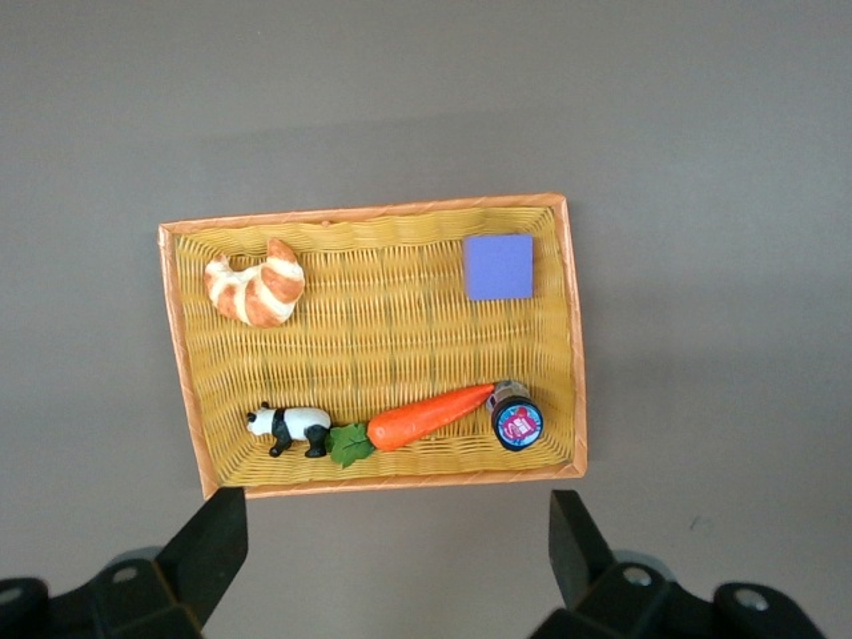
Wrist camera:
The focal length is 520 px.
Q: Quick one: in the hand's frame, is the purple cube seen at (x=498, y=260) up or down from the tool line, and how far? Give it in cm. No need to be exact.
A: 9cm up
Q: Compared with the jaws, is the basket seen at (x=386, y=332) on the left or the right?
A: left
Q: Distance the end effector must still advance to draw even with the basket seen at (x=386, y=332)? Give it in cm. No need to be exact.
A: 40cm
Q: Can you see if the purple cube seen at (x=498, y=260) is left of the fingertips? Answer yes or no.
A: no
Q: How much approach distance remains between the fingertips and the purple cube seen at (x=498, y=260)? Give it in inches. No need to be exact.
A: 13in
